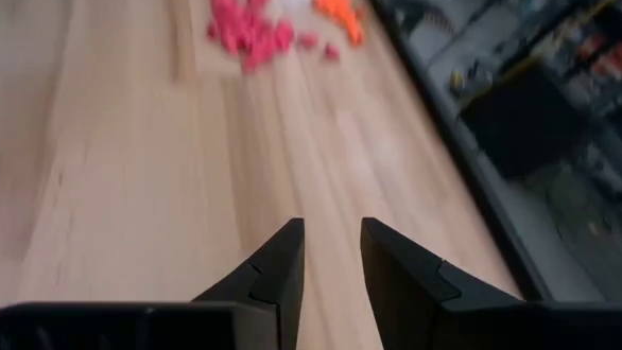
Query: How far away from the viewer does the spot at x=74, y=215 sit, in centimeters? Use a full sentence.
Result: Measured from the camera, the spot at x=74, y=215 is 18.3 centimeters away.
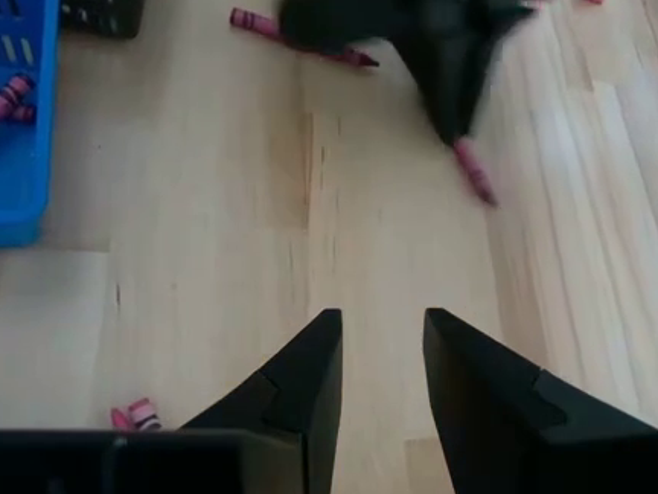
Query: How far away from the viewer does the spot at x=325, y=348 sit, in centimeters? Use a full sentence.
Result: Measured from the camera, the spot at x=325, y=348 is 8.3 centimeters away.
